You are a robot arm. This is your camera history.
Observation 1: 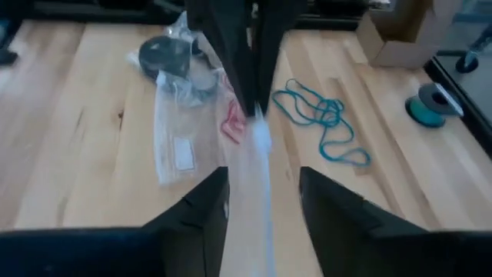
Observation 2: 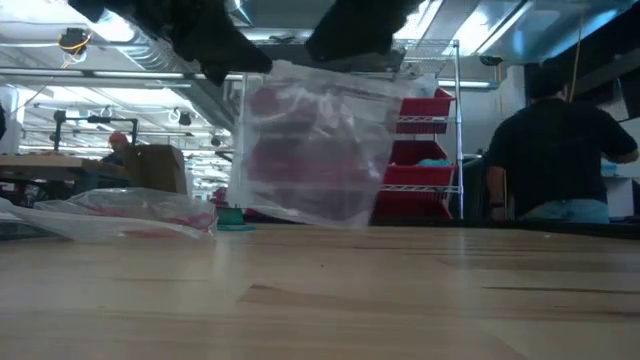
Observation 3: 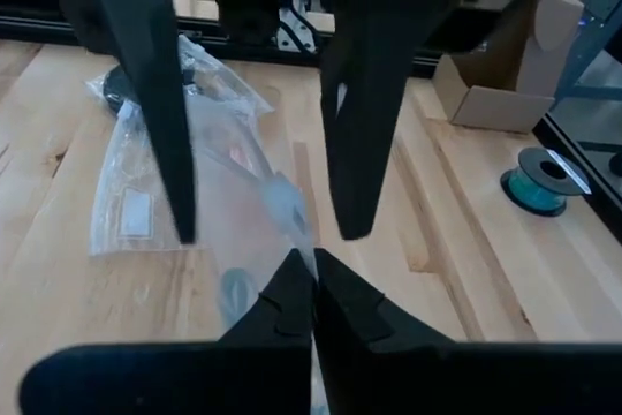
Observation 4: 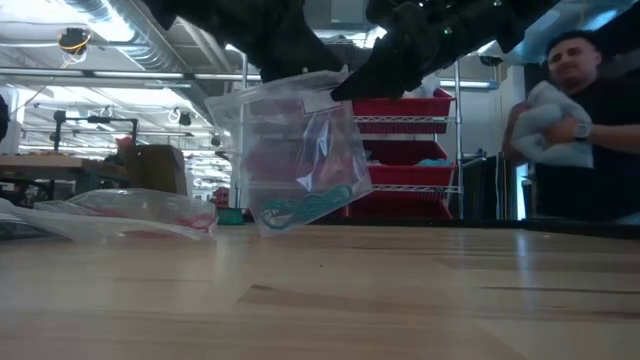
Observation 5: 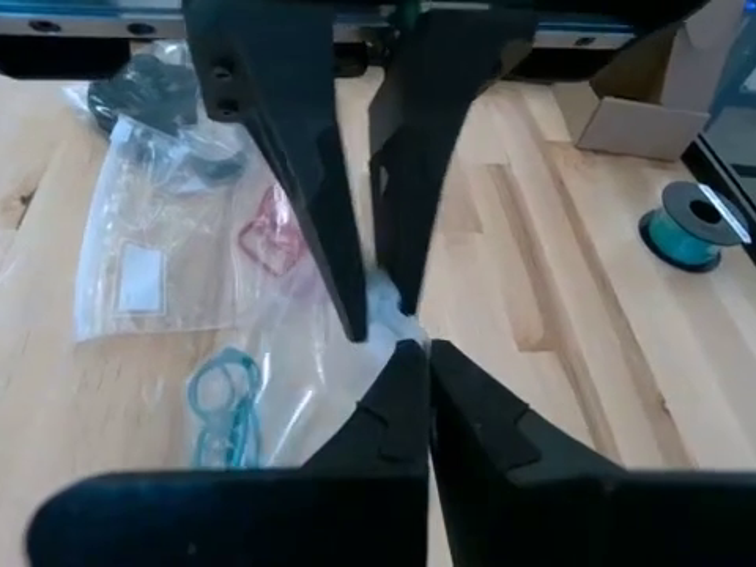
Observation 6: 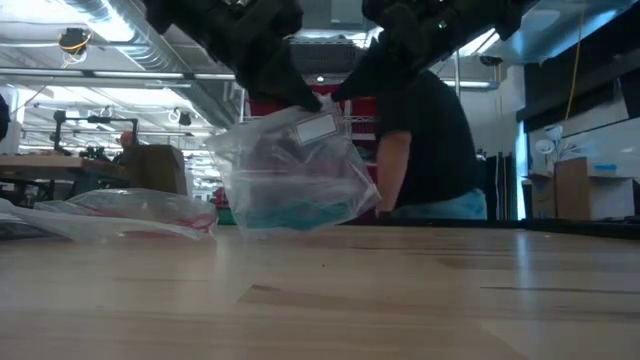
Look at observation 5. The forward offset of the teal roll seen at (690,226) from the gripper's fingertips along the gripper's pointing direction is twenty-seven centimetres.
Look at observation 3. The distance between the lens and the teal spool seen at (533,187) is thirty-seven centimetres.
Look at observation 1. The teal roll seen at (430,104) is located thirty-nine centimetres from the end effector's fingertips.
